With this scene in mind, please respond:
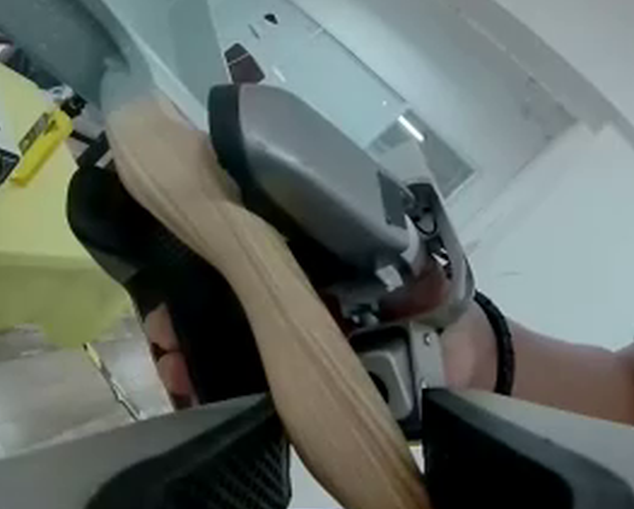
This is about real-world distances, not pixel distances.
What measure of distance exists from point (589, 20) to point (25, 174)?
6.140 ft

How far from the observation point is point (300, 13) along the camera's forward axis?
3.518 meters

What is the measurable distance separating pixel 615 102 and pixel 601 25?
1.084ft

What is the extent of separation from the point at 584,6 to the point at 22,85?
1.957 meters

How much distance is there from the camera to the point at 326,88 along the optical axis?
3.436m

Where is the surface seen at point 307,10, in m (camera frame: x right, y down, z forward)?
(-0.148, -2.658, 3.467)

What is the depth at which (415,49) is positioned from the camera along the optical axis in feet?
10.072

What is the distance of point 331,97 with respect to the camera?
3424 millimetres

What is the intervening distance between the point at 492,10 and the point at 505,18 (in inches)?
2.72

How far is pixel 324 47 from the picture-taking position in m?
3.459

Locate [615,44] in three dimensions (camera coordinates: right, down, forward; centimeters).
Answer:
(119.8, -82.6, 103.3)

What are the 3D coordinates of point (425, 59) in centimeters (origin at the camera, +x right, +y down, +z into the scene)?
(102.5, -186.9, 307.4)

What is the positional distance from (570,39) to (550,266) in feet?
3.082

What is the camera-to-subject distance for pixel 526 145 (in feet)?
9.876

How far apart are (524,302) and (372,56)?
3.049 m

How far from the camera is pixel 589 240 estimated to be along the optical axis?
1.180m

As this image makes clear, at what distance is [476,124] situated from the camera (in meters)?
3.116

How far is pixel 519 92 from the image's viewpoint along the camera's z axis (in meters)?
2.911
